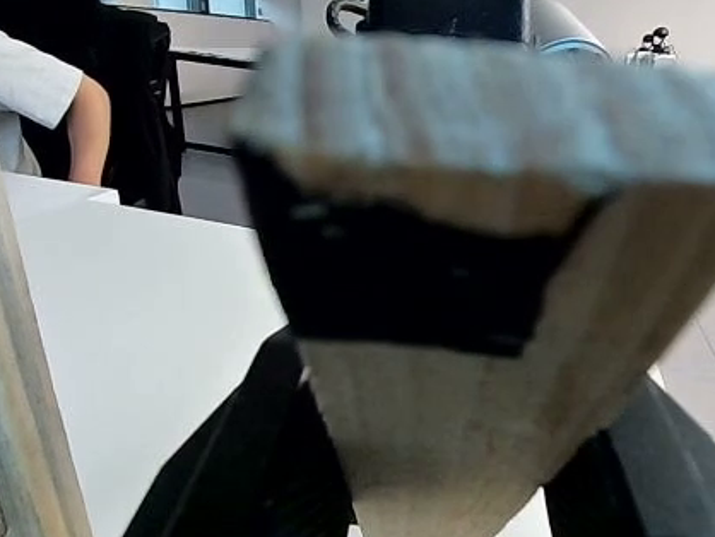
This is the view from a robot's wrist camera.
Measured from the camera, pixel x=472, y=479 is 6.5 cm away.
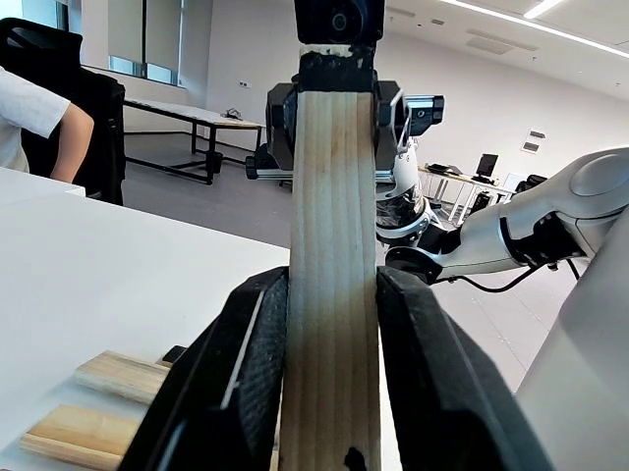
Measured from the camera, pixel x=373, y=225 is 9.9 cm away.
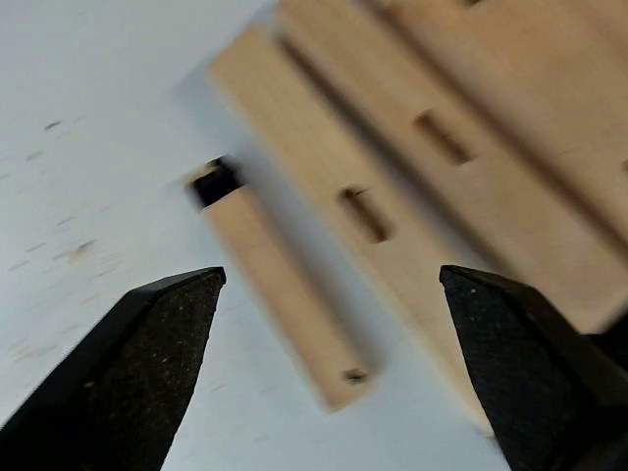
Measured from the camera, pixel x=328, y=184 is 14.9 cm away.
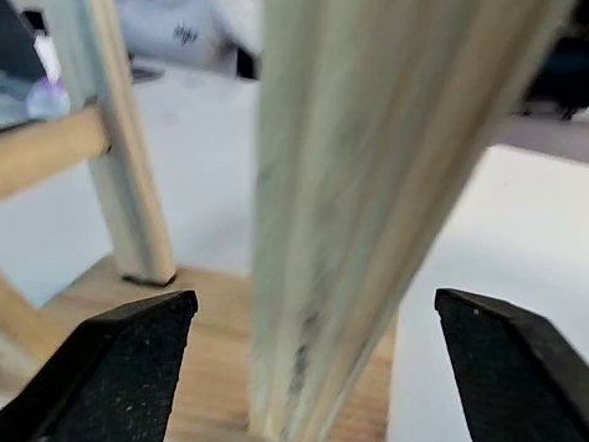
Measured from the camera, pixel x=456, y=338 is 8.4 cm away.
